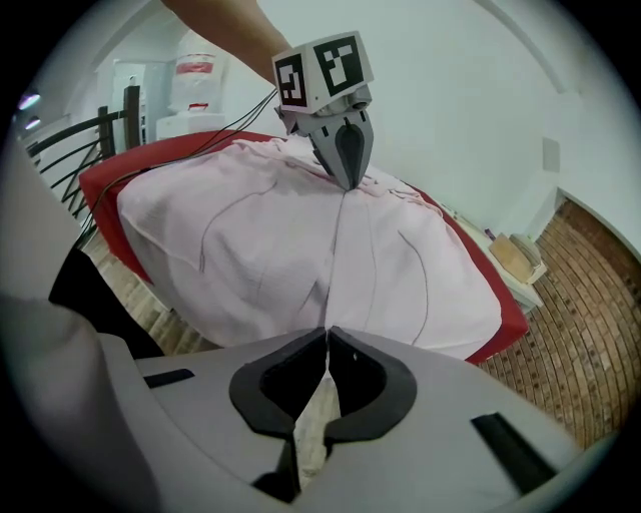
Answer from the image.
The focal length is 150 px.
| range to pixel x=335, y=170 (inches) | 7 |
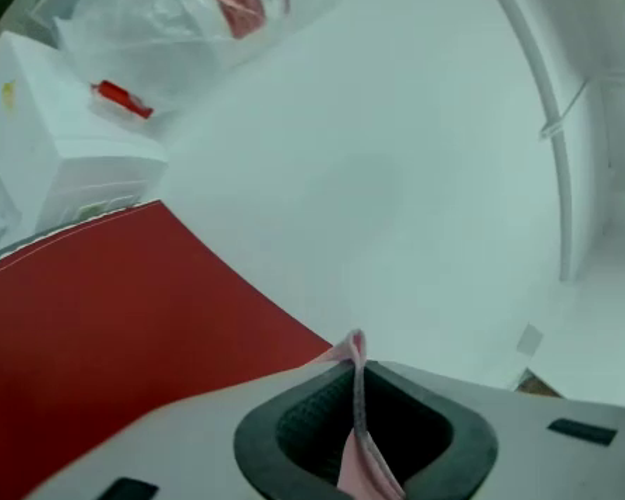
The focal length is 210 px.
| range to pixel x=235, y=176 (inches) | 18 |
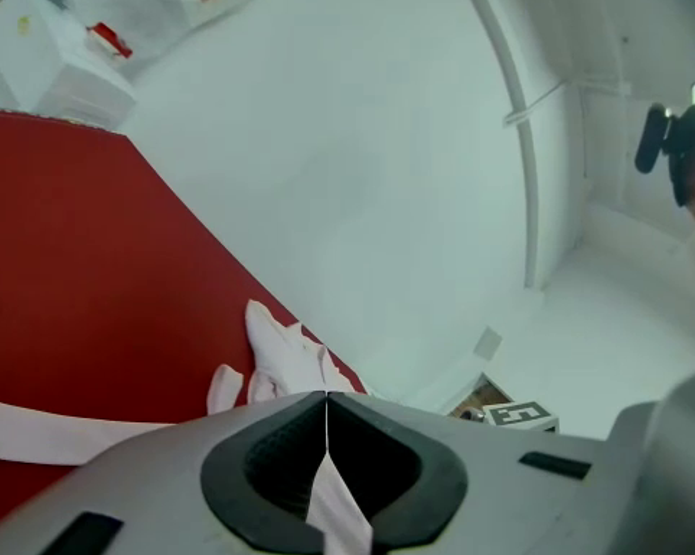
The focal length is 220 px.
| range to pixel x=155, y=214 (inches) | 11 |
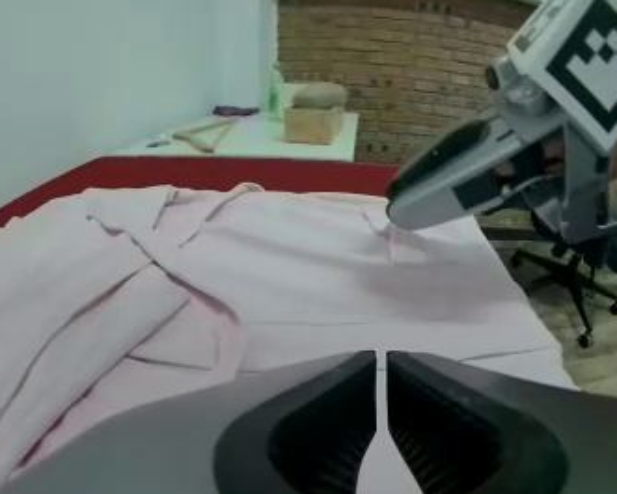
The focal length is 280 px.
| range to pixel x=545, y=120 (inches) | 4 |
